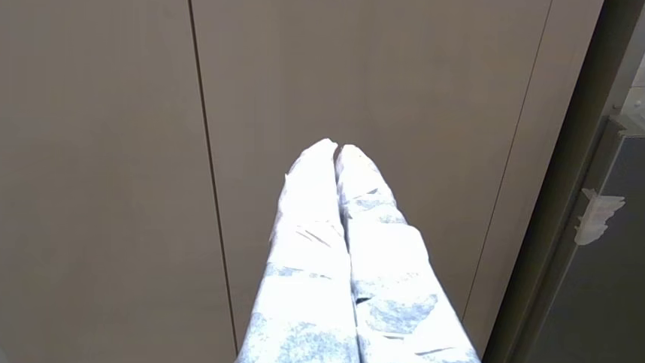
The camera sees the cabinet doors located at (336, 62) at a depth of 83.8 cm.
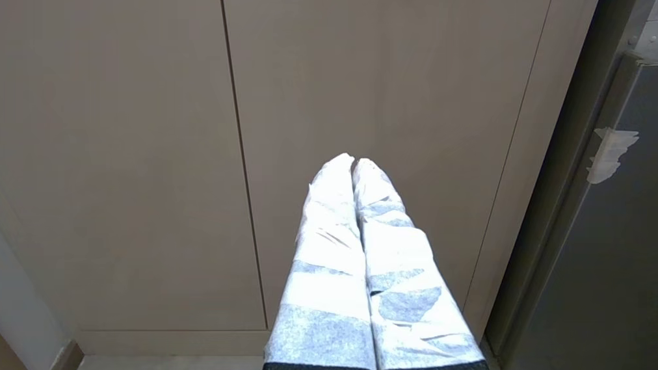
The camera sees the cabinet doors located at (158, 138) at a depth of 90.5 cm.
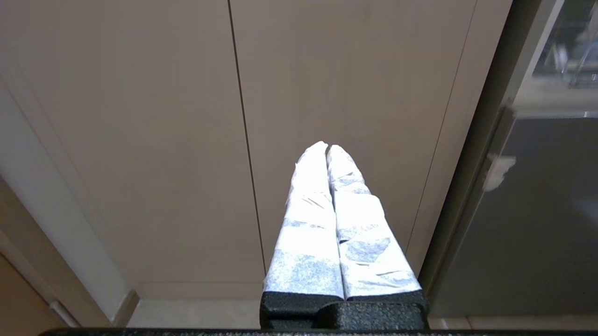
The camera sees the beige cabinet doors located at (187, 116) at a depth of 88.4 cm.
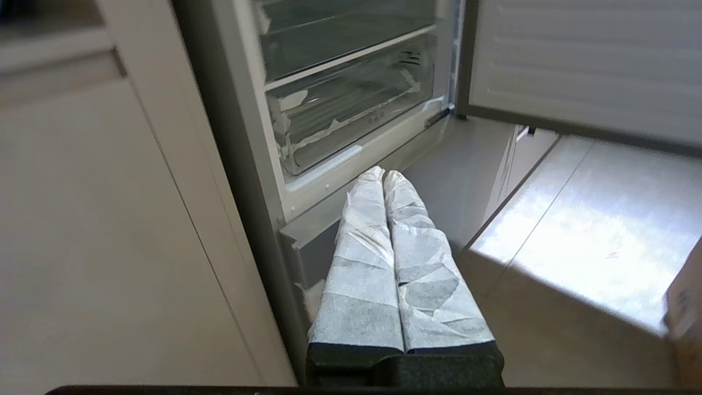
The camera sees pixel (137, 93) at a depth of 44.3 cm.
